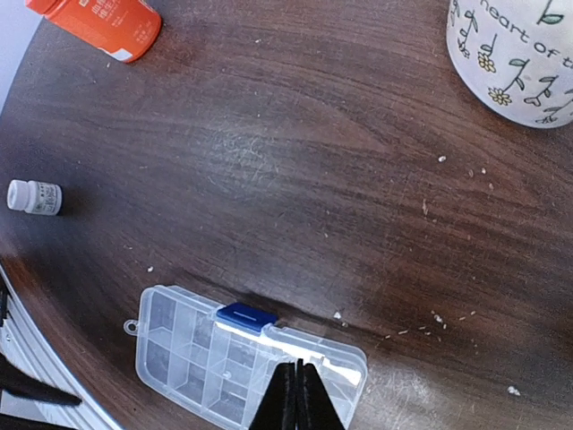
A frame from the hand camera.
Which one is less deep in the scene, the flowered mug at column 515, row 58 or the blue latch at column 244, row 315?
the flowered mug
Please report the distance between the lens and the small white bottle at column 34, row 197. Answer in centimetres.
19.8 centimetres
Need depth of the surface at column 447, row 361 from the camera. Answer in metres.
0.121 metres
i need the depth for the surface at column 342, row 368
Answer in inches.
5.0 inches
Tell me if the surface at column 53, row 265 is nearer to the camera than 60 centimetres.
yes
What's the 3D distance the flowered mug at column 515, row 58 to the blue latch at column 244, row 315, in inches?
6.3 inches
